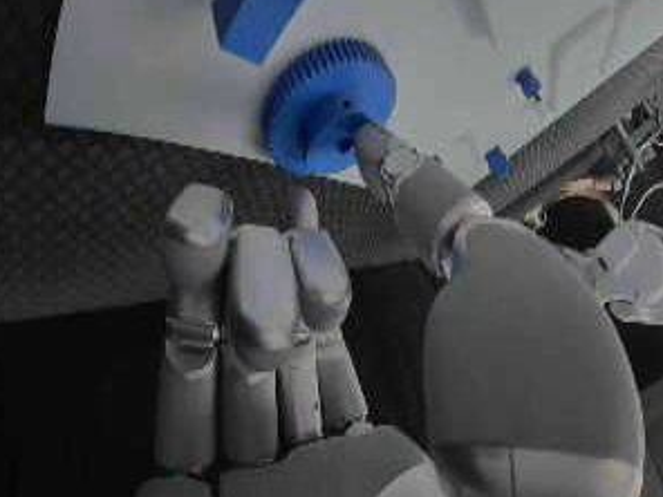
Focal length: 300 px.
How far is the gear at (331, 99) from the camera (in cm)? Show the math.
Physical size ≈ 5.5 cm
Endpoints: (280, 164), (373, 47)
Size in pixels = √((373 − 280)² + (164 − 47)²) = 149 px
Depth = focal length × physical size / size in pixels = 300 × 5.5 / 149 = 11.1 cm
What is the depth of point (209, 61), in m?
0.08
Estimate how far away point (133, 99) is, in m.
0.07
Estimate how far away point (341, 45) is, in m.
0.10
